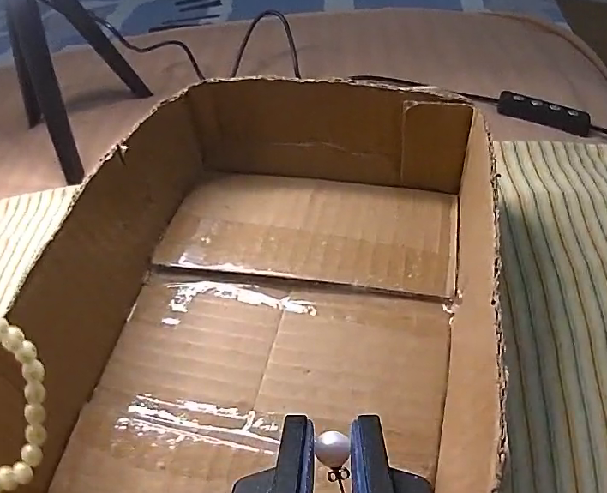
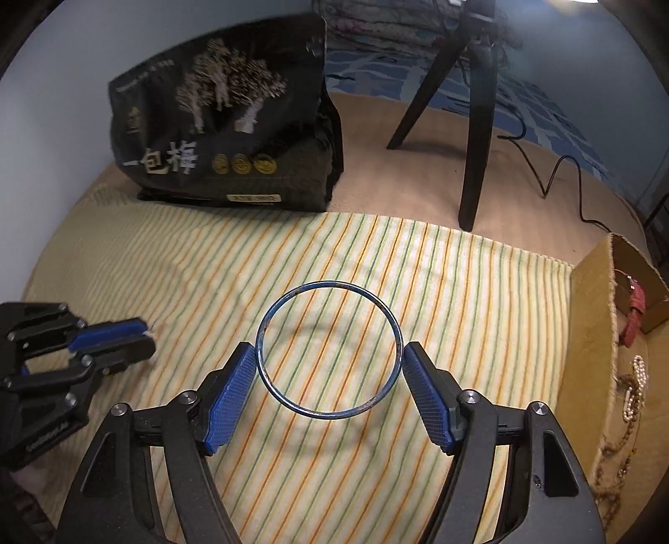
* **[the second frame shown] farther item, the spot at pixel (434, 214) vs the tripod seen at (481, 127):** the spot at pixel (434, 214)
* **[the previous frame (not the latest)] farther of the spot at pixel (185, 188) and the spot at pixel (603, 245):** the spot at pixel (185, 188)
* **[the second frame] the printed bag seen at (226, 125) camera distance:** 14.9 cm
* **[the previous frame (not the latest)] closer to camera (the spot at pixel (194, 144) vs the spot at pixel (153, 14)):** the spot at pixel (194, 144)
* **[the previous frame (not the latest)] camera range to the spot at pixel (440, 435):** 19.2 cm
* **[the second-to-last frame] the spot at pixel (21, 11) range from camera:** 30.0 cm
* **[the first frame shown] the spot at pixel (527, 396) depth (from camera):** 20.0 cm
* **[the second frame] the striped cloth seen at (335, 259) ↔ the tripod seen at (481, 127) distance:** 15.0 cm
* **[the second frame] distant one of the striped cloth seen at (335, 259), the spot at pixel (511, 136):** the spot at pixel (511, 136)
